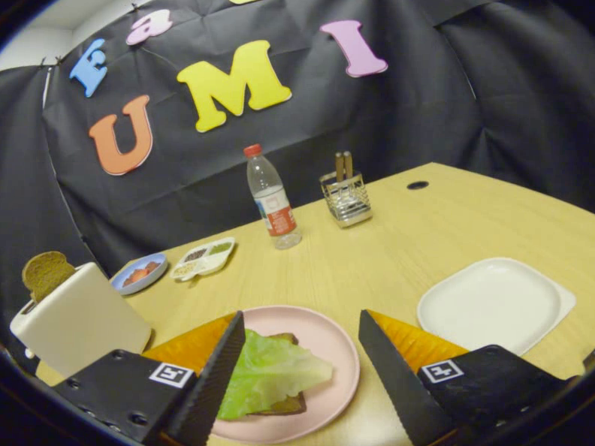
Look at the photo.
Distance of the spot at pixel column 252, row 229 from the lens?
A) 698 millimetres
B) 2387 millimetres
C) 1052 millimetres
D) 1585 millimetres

A)

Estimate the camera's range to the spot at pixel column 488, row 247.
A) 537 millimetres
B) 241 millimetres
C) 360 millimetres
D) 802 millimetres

B)

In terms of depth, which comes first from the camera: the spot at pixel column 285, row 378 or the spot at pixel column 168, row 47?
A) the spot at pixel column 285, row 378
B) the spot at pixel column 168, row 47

A)

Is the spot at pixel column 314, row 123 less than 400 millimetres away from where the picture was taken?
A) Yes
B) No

B)

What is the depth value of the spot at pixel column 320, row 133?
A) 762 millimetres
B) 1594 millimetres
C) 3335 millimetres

A)

